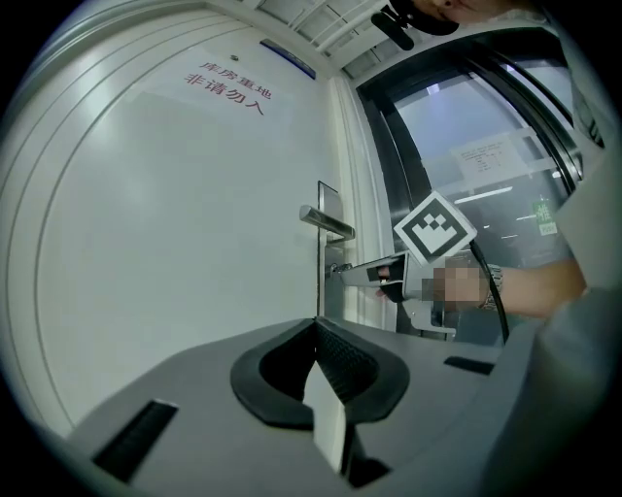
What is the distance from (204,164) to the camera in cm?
16.1

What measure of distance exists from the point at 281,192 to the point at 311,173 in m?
0.105

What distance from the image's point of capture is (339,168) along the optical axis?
0.388 m

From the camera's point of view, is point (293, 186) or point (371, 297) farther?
point (371, 297)

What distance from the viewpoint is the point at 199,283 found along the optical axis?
0.145m

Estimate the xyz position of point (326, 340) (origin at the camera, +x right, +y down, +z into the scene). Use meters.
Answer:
(0.009, 0.062, 0.087)

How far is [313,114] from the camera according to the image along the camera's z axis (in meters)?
0.356

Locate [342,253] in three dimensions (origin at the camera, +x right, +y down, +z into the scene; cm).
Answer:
(6.8, 1.7, 31.6)

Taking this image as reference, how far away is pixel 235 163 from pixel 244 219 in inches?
3.64

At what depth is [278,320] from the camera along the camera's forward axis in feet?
0.676

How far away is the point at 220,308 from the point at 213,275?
0.138 ft

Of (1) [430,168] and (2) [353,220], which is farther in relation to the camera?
(1) [430,168]

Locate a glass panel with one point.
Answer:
(486, 135)

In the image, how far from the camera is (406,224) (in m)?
0.145

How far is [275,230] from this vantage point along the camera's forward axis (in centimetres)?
22.7

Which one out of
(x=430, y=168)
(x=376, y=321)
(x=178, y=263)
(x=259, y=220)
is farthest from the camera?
(x=430, y=168)

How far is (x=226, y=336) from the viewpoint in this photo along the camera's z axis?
0.154 m

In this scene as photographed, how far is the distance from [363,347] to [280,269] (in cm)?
17.6
